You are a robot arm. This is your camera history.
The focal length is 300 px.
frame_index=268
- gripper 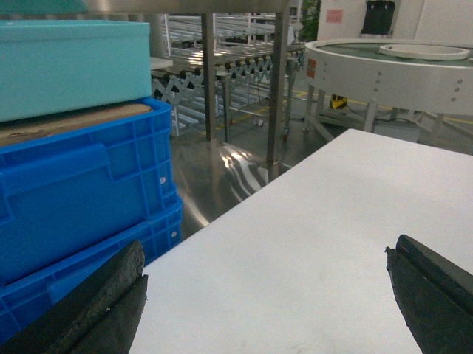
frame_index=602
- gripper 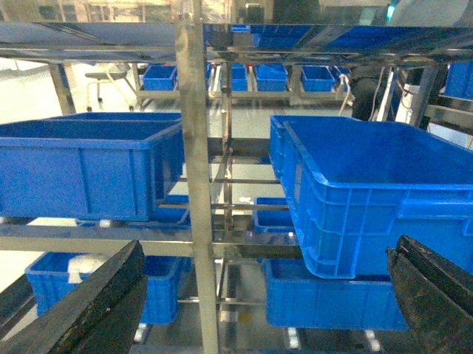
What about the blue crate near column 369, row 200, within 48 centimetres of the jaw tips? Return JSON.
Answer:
{"result": true}
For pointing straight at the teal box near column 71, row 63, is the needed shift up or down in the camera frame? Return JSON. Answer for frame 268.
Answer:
{"result": "up"}
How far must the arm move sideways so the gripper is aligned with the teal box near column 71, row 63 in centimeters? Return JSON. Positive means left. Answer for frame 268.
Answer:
{"left_cm": 22.1}
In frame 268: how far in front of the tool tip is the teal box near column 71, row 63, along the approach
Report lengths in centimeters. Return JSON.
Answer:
{"result_cm": 32.4}
